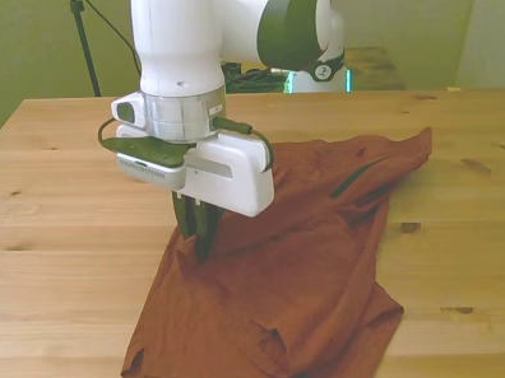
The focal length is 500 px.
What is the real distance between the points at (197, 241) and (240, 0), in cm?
27.6
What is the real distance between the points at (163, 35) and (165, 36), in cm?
0.2
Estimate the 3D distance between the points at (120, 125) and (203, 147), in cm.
11.8
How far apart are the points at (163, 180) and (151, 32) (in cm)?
18.2
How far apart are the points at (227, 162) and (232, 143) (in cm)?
2.0
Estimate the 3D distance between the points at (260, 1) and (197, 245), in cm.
28.5
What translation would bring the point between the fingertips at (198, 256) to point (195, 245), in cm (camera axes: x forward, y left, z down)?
-2.2, 0.1, -1.9
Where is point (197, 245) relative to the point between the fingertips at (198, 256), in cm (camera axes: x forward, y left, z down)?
-2.4, -0.1, -1.9
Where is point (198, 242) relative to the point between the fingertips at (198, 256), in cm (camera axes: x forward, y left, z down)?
-2.7, -0.3, -2.3
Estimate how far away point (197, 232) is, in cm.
58.1
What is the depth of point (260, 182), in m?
0.503
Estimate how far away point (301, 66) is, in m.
0.530
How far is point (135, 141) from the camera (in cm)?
58.4
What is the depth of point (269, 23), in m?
0.501
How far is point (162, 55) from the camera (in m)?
0.471
